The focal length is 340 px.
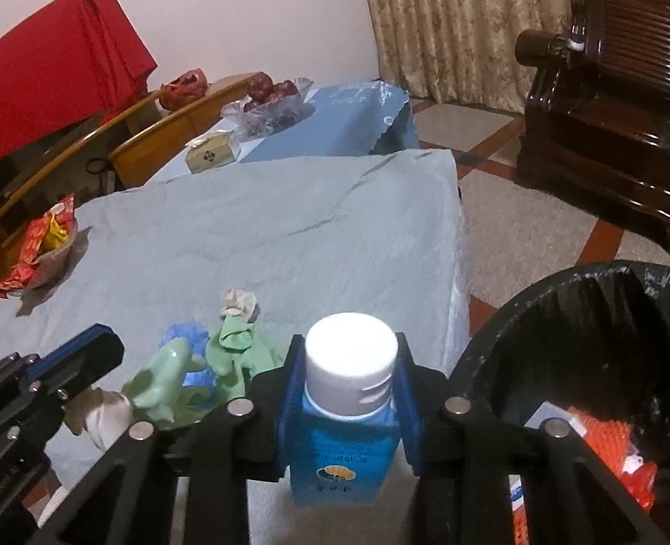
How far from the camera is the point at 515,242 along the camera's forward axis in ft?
3.236

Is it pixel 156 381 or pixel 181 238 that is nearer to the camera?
pixel 156 381

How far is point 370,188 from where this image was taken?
1.526 ft

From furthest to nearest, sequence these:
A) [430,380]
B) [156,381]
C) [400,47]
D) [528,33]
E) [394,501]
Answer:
[400,47] > [528,33] > [394,501] > [156,381] > [430,380]

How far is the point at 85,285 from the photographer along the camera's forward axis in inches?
20.27

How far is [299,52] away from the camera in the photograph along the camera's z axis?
1836mm

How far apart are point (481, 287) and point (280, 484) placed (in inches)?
33.14

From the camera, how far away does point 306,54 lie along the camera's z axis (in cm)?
187.4

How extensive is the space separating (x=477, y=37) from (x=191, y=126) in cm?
174.1

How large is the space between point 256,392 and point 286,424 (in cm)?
1.5

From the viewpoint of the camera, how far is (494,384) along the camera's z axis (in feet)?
0.742

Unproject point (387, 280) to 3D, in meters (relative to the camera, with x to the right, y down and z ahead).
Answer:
(0.053, 0.008, 0.334)

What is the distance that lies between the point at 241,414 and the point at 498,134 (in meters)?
1.901

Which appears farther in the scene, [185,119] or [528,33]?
[185,119]

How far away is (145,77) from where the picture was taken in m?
1.133

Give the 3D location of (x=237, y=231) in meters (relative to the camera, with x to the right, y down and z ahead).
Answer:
(-0.146, -0.061, 0.486)

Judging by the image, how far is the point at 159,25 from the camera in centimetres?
122.5

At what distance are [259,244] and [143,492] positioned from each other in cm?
40.8

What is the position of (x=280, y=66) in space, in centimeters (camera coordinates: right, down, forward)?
(-35.5, -128.8, 181.0)

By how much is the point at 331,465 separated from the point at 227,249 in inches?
15.61

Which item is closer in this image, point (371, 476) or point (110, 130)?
point (371, 476)

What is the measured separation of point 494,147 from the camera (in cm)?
144.7

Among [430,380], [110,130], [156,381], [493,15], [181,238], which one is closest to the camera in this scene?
[430,380]
